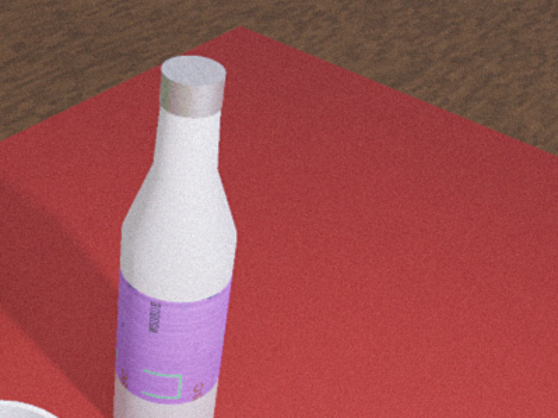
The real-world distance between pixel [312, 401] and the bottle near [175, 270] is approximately 17.2 cm.
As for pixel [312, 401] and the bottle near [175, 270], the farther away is pixel [312, 401].
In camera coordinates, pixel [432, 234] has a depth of 80.3 cm.
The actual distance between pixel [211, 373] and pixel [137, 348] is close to 4.8 cm.
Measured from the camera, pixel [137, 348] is 54.3 cm away.
